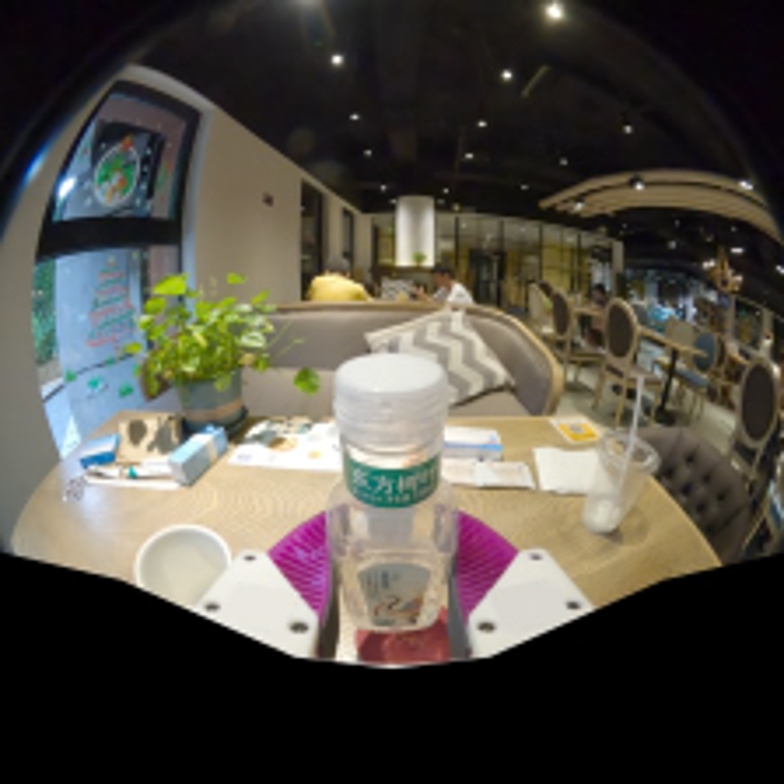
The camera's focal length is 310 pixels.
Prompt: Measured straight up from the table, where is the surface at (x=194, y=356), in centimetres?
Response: Its height is 16.2 cm.

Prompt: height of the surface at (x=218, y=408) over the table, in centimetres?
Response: Its height is 6.3 cm.

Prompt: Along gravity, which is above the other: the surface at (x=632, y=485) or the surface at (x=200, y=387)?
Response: It's the surface at (x=200, y=387).

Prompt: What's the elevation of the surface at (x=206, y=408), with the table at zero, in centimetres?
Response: It's 6.8 cm up.

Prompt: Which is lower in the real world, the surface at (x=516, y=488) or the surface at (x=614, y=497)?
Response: The surface at (x=516, y=488) is lower.

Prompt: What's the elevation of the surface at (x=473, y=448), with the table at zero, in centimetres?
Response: Its height is 1.9 cm.

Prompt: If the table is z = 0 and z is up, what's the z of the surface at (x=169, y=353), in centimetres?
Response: Its height is 16.7 cm.

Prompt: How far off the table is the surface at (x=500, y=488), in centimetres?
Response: Its height is 0.0 cm.

